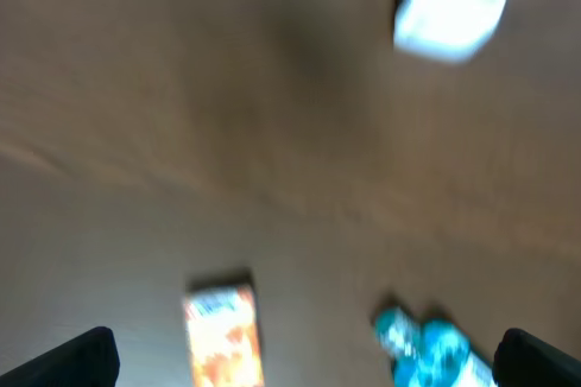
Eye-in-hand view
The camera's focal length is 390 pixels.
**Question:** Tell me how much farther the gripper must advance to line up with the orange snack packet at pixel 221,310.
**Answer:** The orange snack packet at pixel 221,310 is 15.9 centimetres ahead.

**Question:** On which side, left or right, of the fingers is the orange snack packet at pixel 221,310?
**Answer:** Easy: left.

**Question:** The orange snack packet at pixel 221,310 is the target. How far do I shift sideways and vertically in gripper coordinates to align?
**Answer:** The sideways and vertical offset from the gripper's axis to the orange snack packet at pixel 221,310 is 6.1 centimetres to the left and 12.1 centimetres down.

